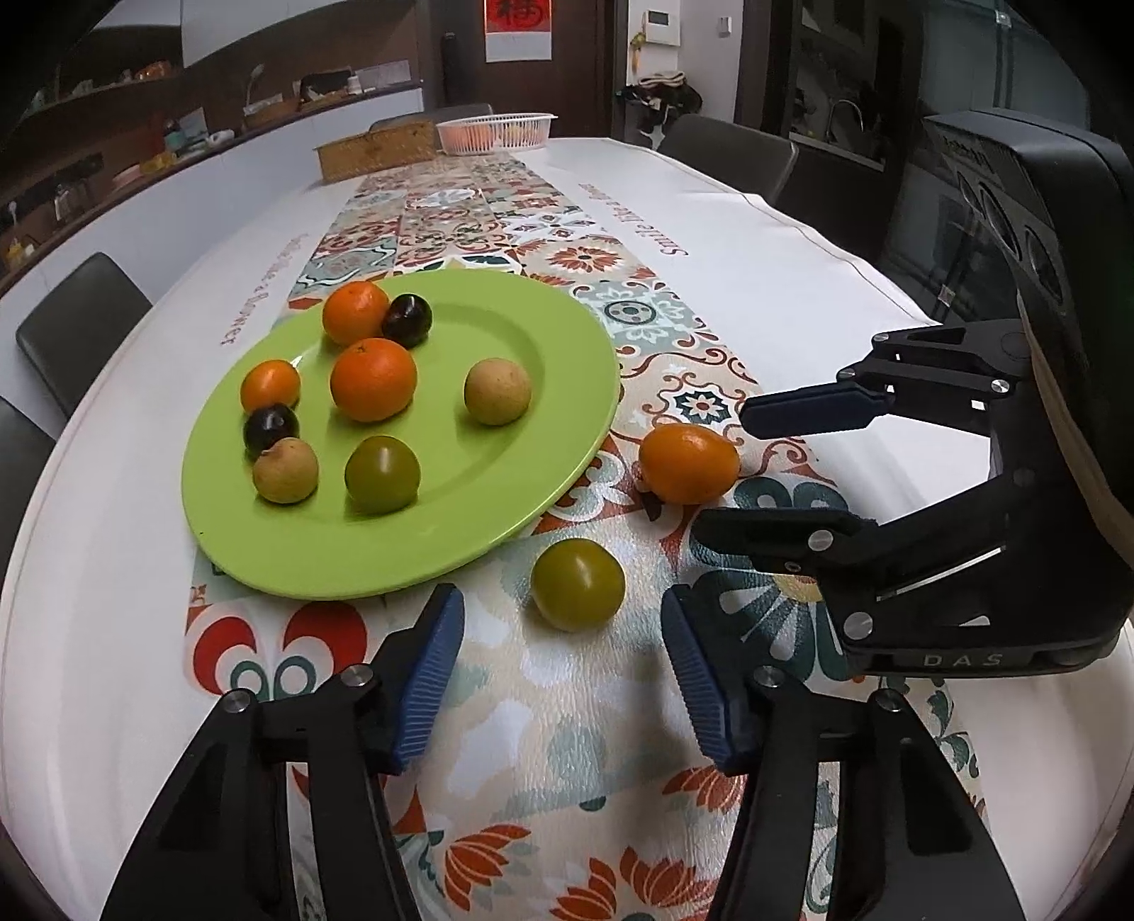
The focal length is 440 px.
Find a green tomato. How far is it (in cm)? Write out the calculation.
Position in the image: (576, 580)
Opposite edges: (531, 585), (624, 585)
Size in the image = 624 − 531 = 93 px
Real size ≈ 2.7 cm
Depth = focal length × real size / size in the image = 440 × 2.7 / 93 = 12.8 cm
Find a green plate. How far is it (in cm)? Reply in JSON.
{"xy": [486, 481], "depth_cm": 15.1}
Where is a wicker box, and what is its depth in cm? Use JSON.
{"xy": [399, 145], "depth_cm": 65.3}
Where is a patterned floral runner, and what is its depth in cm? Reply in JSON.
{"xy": [565, 794], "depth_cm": 10.0}
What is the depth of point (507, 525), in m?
0.133
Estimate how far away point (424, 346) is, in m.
0.221
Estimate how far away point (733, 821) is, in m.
0.091
